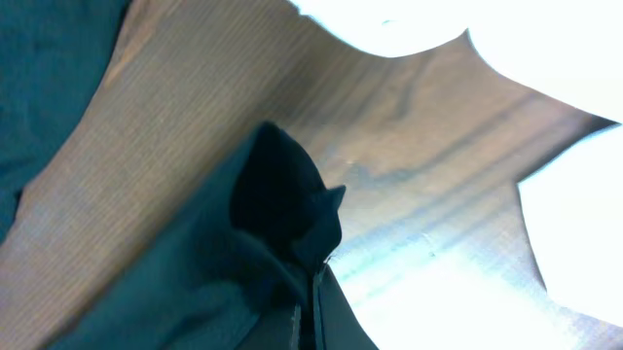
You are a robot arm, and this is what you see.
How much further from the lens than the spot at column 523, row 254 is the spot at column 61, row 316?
Around 6.5 cm.
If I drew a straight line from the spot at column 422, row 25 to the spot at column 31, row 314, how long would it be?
Around 38.8 cm.
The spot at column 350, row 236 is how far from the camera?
Around 22.3 cm.
